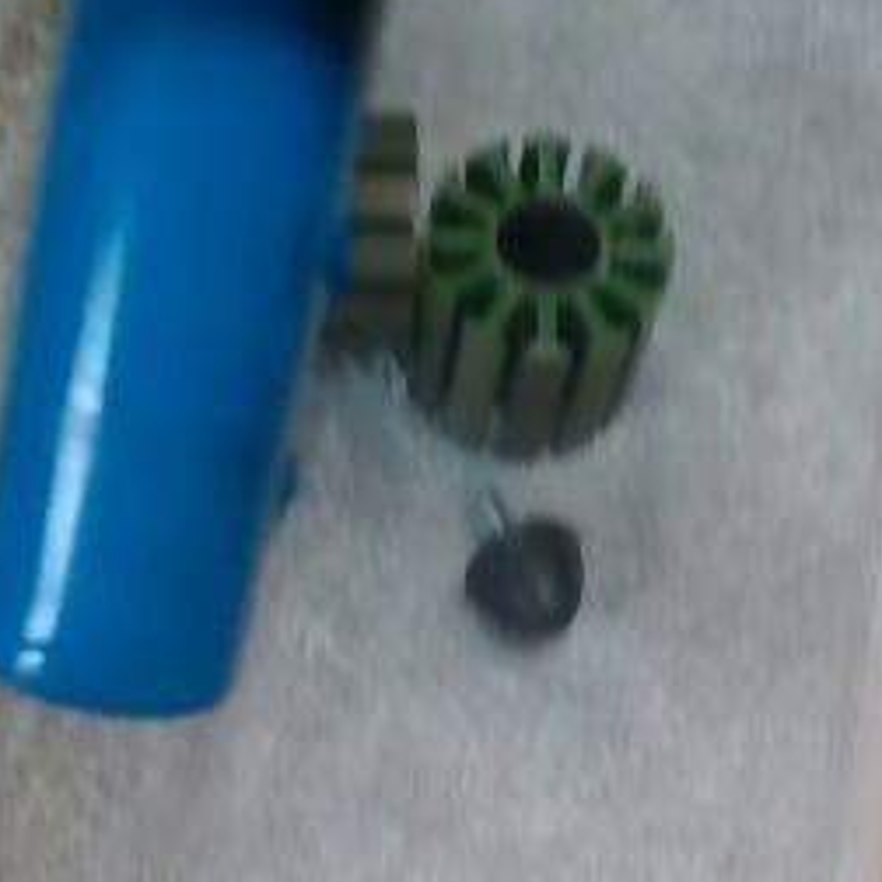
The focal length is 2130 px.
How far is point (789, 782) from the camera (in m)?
0.34
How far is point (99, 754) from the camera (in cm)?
33.2
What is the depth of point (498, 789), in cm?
33.2
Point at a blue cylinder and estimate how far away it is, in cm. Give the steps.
Pixel: (218, 36)
Endpoints: (24, 287), (306, 337)
Apparent span = √((306 - 24)² + (337 - 287)²) = 286 px
Actual span ≈ 1.7 cm
Distance from the camera = focal length × actual span / apparent span = 2130 × 1.7 / 286 = 12.7 cm
